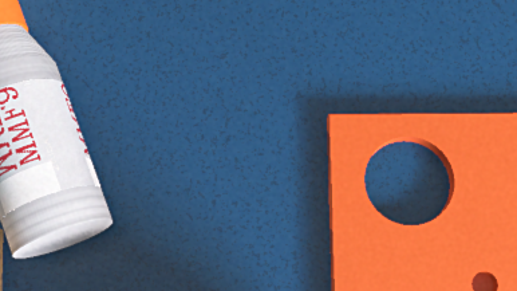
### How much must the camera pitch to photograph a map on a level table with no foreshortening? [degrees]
13

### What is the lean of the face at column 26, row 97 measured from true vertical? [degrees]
69

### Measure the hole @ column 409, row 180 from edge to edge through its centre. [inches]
1.5

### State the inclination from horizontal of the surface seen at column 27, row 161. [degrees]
0

